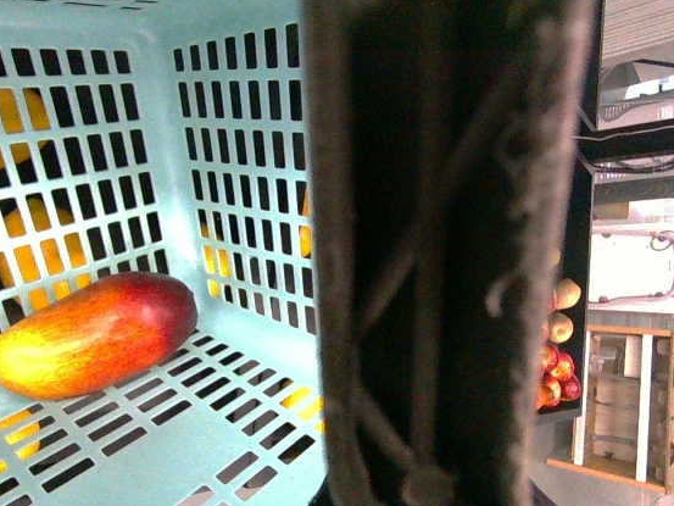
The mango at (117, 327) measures 5.6 cm across.
